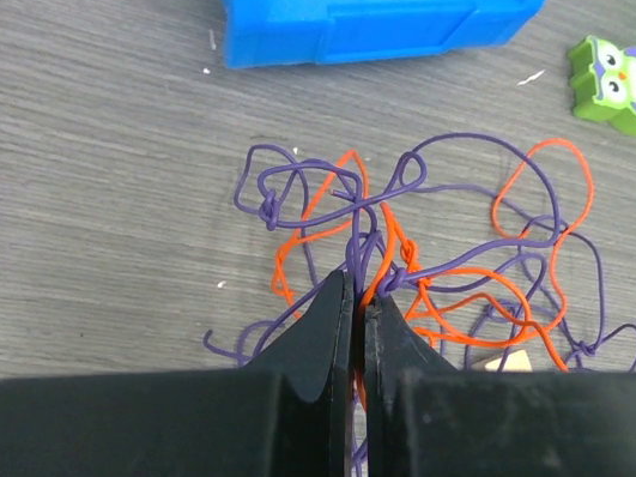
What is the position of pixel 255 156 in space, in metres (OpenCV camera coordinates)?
(-0.028, -0.038, 0.245)

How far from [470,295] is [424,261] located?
29 mm

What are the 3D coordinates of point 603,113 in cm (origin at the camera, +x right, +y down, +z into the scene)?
(17.4, -7.6, 29.7)

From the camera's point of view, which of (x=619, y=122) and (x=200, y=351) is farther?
(x=619, y=122)

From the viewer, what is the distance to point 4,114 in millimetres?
223

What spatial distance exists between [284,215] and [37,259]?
0.326 feet

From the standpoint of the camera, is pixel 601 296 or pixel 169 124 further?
pixel 601 296

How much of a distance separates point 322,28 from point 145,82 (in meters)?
0.09

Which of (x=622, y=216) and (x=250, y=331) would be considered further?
(x=622, y=216)

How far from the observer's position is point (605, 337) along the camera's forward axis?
10.48 inches

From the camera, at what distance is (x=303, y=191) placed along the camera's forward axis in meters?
0.25

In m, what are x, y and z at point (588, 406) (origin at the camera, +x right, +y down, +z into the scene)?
(0.017, 0.011, 0.032)

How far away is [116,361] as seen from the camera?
20.9 cm

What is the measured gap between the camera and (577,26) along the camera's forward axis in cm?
32.5

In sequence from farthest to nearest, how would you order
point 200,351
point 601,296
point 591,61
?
1. point 591,61
2. point 601,296
3. point 200,351

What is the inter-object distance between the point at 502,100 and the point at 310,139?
122 mm

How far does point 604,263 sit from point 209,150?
22.3 centimetres

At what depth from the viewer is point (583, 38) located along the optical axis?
32.3cm

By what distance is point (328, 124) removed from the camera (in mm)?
259

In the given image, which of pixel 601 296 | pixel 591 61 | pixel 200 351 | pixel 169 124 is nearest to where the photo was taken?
pixel 200 351

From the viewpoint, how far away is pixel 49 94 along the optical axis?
0.752 feet

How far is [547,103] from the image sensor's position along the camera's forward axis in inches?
11.82

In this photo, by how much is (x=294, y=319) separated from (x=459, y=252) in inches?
3.63
